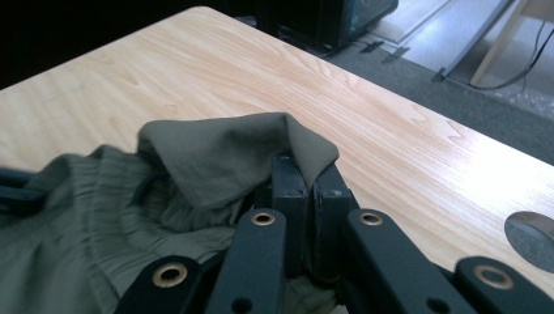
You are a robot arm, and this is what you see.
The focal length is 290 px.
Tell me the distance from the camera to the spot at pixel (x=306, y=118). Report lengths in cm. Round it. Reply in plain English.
The camera sees the spot at pixel (x=306, y=118) at a depth of 31 centimetres.

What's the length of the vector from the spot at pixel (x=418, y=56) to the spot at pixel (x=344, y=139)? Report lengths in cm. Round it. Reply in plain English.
The distance separating the spot at pixel (x=418, y=56) and the spot at pixel (x=344, y=139) is roughly 150 centimetres.

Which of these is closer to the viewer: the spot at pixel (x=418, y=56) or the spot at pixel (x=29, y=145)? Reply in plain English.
Between the spot at pixel (x=418, y=56) and the spot at pixel (x=29, y=145), the one that comes first in depth is the spot at pixel (x=29, y=145).

